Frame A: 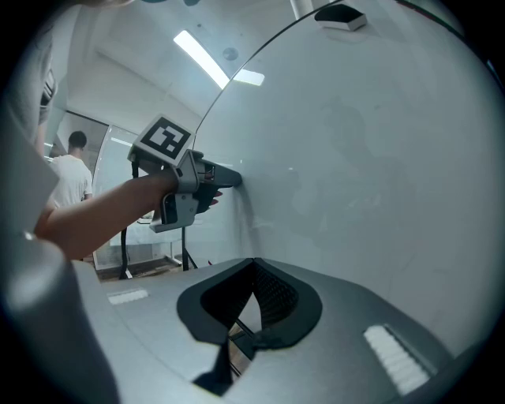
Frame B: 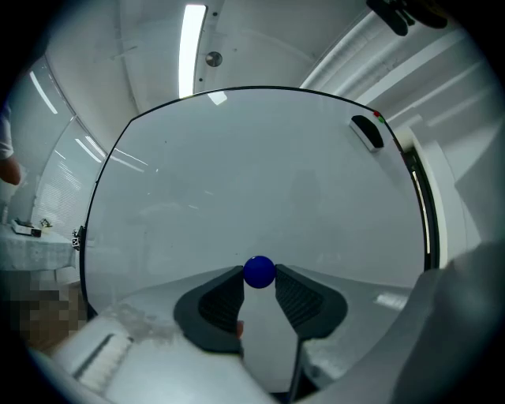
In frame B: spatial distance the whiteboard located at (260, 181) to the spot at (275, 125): 0.158 m.
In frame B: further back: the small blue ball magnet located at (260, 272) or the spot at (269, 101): The spot at (269, 101).
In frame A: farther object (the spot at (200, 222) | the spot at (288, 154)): The spot at (200, 222).
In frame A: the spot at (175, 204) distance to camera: 0.139 m.
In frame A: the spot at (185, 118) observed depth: 2.148 m.
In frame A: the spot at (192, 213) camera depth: 0.158 m.
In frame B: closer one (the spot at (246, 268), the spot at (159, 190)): The spot at (246, 268).
